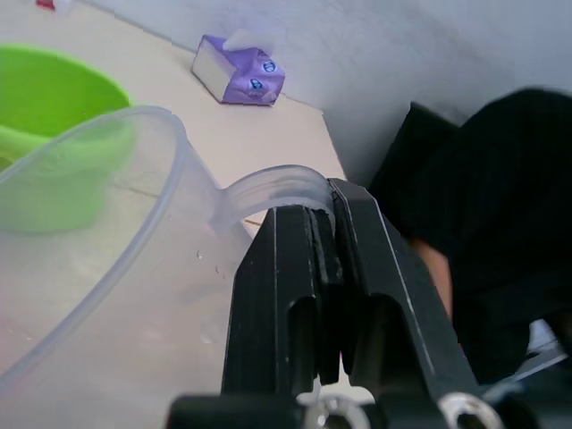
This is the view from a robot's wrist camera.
2000 millimetres — is the spot at pixel (524, 356) closer than that to the camera?
Answer: yes
How far does the spot at pixel (203, 65) lie from the point of view of this shot?
Answer: approx. 569 millimetres
Compared with the spot at pixel (327, 193), is the spot at pixel (248, 17) closer to the camera?
Answer: no
How far from the spot at pixel (203, 65) is the spot at pixel (289, 244)?
Answer: approx. 577 millimetres
how far the spot at pixel (524, 356) from the spot at pixel (248, 17)
Answer: approx. 922 millimetres
the depth at the spot at pixel (73, 60)?
Answer: approx. 243 millimetres
How much depth separates the spot at pixel (289, 244) from the spot at pixel (398, 133)?
Answer: approx. 773 millimetres
need distance the spot at pixel (327, 193) to the spot at pixel (398, 133)
Answer: approx. 820 millimetres
